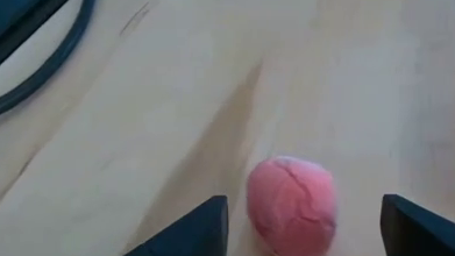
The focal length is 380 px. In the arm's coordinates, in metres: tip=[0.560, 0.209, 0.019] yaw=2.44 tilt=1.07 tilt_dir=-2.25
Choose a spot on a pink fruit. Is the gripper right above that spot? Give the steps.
Pink fruit: at (293, 207)
Spot straight below the gripper: (306, 225)
Error right in the image: about -0.004 m
Error up in the image: about 0.005 m
Image right, in the arm's axes = (cos(yaw), sin(yaw)) = (cos(2.44), sin(2.44)) = (-0.764, 0.645)
Image up, in the arm's axes = (-sin(yaw), cos(yaw)) = (-0.645, -0.764)
Move = error right * image right + error up * image up = -0.004 * (-0.764, 0.645) + 0.005 * (-0.645, -0.764) = (0.000, -0.006) m
Goal = tip + move = (0.560, 0.209) + (0.000, -0.006) = (0.560, 0.203) m
Distance to move = sqrt(0.000^2 + (-0.006)^2) = 0.006 m
Lined up (within 0.02 m)? 0.006 < 0.02, so yes
